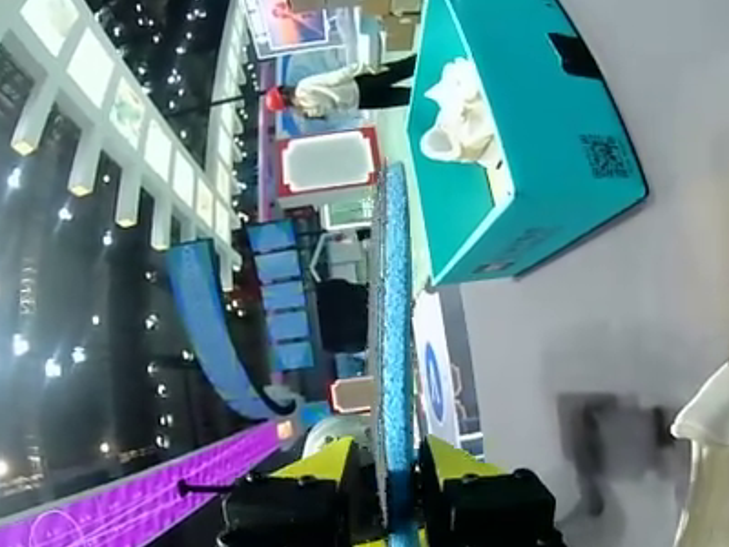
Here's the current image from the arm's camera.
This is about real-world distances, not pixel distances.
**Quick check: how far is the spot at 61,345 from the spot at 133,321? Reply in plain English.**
Just about 1.85 metres.

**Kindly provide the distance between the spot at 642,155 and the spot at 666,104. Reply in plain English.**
0.06 metres or so.

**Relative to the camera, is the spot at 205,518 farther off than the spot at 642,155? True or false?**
true

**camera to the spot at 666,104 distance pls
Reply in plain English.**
I'd say 0.22 metres.

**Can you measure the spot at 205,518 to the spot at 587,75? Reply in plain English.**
Around 8.93 metres, point to point.

